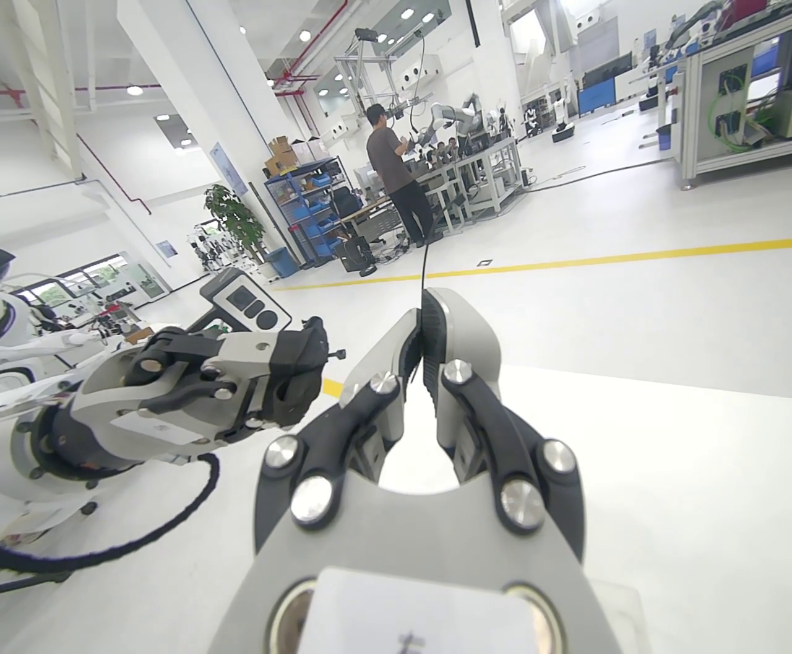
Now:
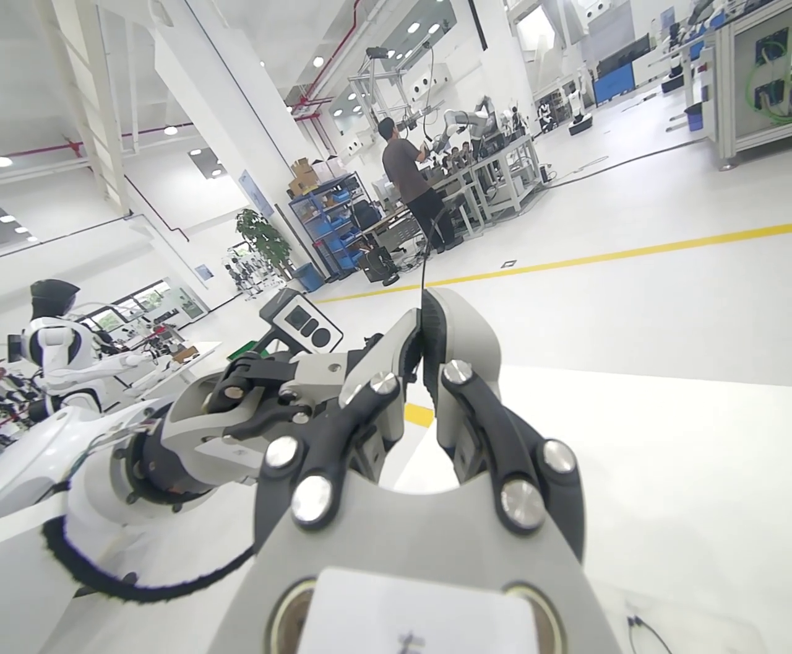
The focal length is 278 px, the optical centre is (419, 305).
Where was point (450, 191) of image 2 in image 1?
[433, 185]
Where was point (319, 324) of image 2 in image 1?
[265, 306]
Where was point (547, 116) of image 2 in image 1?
[532, 121]
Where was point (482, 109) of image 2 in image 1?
[470, 106]
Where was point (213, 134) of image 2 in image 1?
[183, 100]
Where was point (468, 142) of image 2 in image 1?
[454, 138]
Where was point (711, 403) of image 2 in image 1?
[641, 401]
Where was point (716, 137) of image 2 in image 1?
[681, 159]
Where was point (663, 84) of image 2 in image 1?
[640, 102]
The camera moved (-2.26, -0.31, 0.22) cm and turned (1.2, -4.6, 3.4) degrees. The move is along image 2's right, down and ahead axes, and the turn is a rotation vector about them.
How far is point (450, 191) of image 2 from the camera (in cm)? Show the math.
Same point in image 1: (433, 185)
Lens distortion: small
With the camera's turn undone = (433, 185) rotated by (-1.2, 4.6, -3.4) degrees = (448, 190)
Disparity in x = 448 - 450 = -2 px, too small to triangulate
Depth by eye ≈ 369.4 cm
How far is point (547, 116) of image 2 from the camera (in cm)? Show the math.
Same point in image 1: (532, 121)
Lens distortion: small
With the camera's turn undone = (532, 121) rotated by (-1.2, 4.6, -3.4) degrees = (546, 116)
Disparity in x = 546 - 547 = -1 px, too small to triangulate
Depth by eye ≈ 555.4 cm
